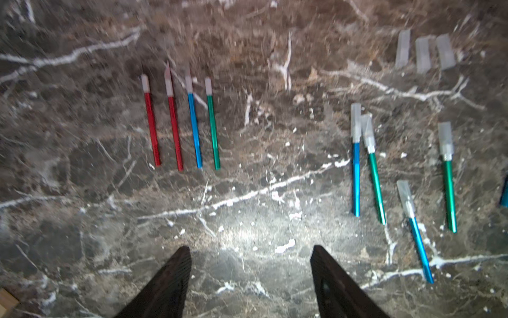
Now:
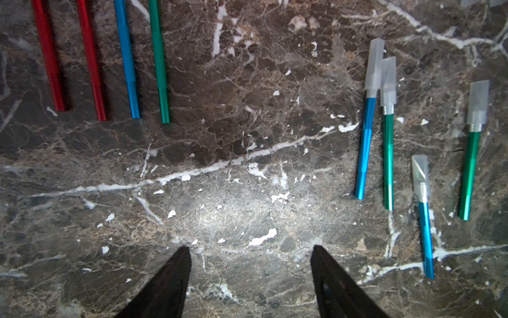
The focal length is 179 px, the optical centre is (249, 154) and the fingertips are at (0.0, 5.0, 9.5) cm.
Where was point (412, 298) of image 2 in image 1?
[418, 302]
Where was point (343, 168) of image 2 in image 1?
[341, 193]
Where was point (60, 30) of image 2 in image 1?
[159, 120]
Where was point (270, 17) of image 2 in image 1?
[280, 97]
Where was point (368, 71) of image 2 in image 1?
[352, 124]
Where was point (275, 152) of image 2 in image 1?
[290, 183]
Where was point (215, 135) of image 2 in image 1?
[248, 174]
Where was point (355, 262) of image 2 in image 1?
[361, 267]
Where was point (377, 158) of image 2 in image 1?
[368, 184]
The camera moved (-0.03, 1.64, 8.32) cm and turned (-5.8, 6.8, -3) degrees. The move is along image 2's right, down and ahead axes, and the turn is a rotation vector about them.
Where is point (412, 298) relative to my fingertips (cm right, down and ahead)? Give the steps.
In image 1: (418, 302)
Lens distortion: small
With the camera's turn undone = (418, 302) rotated by (5.8, -6.8, 3) degrees = (366, 269)
Parallax in x = 366 − 412 = -46 px
Pixels from centre = 366 − 249 = 117 px
Depth = (focal length × move right − pixels from centre × move ahead) / parallax = (179 × (-0.03) − 117 × 8.32) / (-46) = (-5.37 − 973.44) / (-46) = -978.81 / (-46) = 21.3 cm
Right of the camera ≈ 19.5 cm
Down from the camera ≈ 16.1 cm
From the fingertips = (right, down, depth) − fingertips = (19.5, 16.1, 21.3) − (0.0, 5.0, 9.5) = (19.5, 11.1, 11.8) cm
Between the fingers? no
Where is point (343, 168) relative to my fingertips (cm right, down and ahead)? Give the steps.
In image 1: (341, 193)
Lens distortion: small
With the camera's turn undone = (341, 193) rotated by (5.8, -6.8, 3) degrees = (313, 177)
Parallax in x = 313 − 343 = -30 px
Pixels from centre = 313 − 249 = 64 px
Depth = (focal length × move right − pixels from centre × move ahead) / parallax = (179 × (-0.03) − 64 × 8.32) / (-30) = (-5.37 − 532.48) / (-30) = -537.85 / (-30) = 17.9 cm
Right of the camera = (x − centre x) × depth / focal length = (343 − 249) × 17.9 / 179 = 9.4 cm
Down from the camera = (y − centre y) × depth / focal length = (168 − 154) × 17.9 / 179 = 1.4 cm
From the fingertips = (right, down, depth) − fingertips = (9.4, 1.4, 17.9) − (0.0, 5.0, 9.5) = (9.4, -3.6, 8.4) cm
Between the fingers? no
